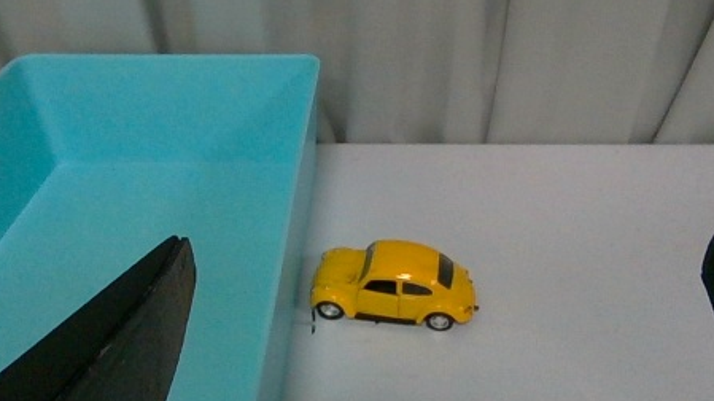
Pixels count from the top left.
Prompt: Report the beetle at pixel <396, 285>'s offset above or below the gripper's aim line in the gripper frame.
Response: Down 21.9 centimeters

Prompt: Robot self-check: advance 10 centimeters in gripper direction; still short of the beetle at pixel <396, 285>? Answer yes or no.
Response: Yes

